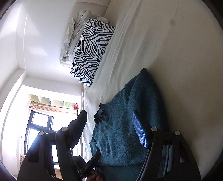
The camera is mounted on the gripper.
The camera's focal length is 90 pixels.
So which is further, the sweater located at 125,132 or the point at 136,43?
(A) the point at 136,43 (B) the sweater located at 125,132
(A)
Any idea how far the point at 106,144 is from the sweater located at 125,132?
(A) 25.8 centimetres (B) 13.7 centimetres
(B)
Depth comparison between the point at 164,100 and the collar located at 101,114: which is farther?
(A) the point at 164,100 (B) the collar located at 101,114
(B)
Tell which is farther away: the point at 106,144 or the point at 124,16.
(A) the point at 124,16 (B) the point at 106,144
(A)
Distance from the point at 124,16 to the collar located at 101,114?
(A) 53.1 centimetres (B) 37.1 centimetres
(A)
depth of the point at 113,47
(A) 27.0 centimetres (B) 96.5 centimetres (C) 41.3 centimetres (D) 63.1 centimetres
(C)
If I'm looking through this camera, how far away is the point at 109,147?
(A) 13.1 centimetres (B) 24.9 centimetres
(B)
